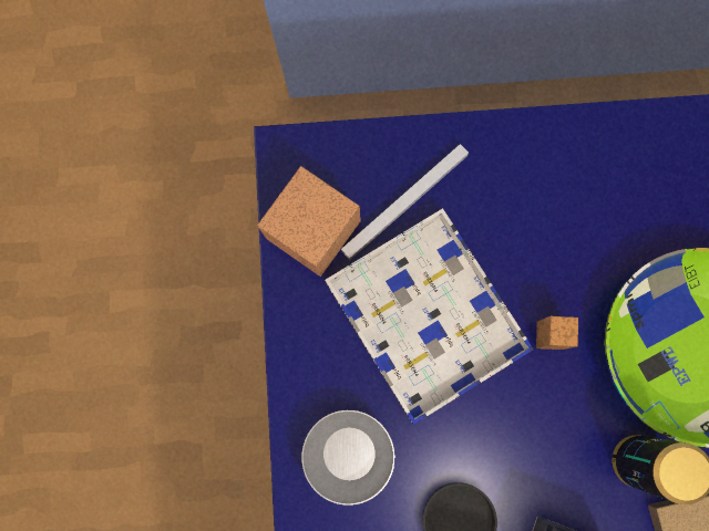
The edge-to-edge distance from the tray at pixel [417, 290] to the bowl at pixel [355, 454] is 1 inch.
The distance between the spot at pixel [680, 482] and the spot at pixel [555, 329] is 7 inches.
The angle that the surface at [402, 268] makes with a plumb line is 90°.
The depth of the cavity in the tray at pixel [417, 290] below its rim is 1 inch.
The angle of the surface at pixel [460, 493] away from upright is 90°.
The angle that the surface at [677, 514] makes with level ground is 0°.
